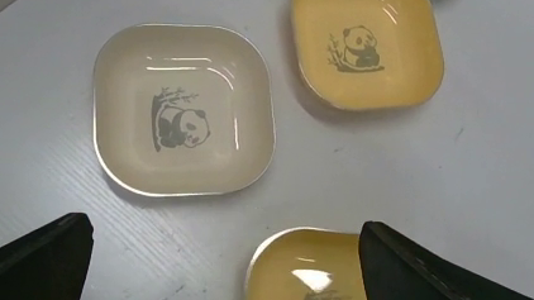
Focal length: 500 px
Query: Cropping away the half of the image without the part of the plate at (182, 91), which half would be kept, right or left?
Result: left
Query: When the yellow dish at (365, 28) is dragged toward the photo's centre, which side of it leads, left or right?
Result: left
